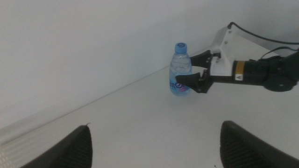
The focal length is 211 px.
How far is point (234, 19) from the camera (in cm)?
81.8
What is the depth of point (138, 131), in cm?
56.1
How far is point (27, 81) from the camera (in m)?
0.509
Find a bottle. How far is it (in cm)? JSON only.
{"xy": [179, 72], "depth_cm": 57.3}
